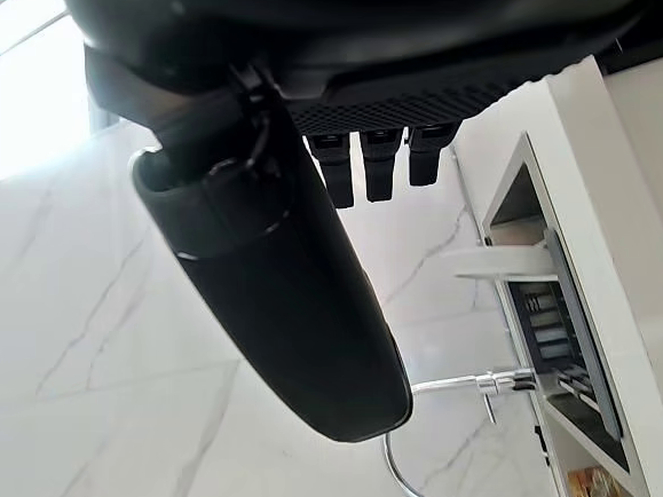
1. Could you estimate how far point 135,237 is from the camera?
Point 135,237 sits about 111.6 cm away.
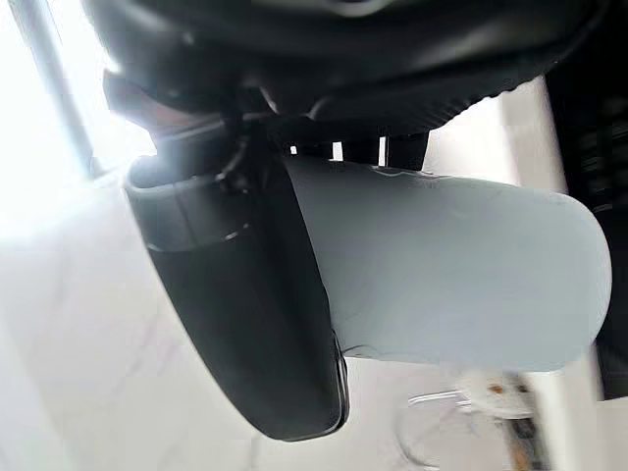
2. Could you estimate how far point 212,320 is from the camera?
Point 212,320 sits about 6.6 cm away.
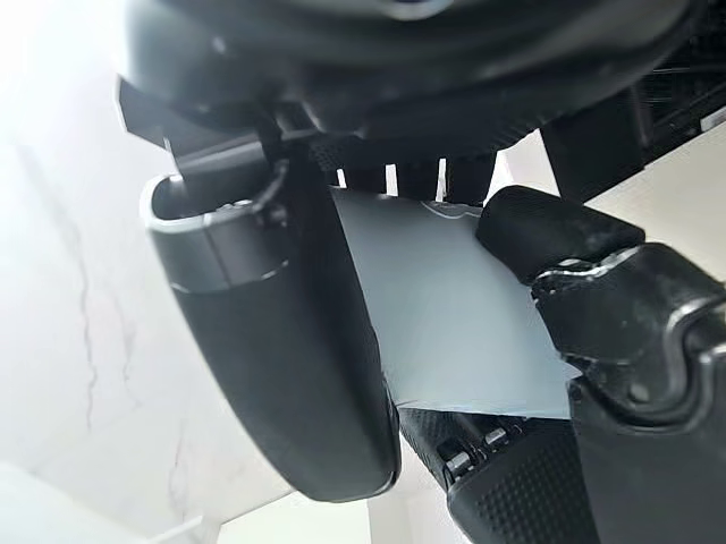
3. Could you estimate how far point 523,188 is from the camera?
Point 523,188 sits about 9.7 cm away.
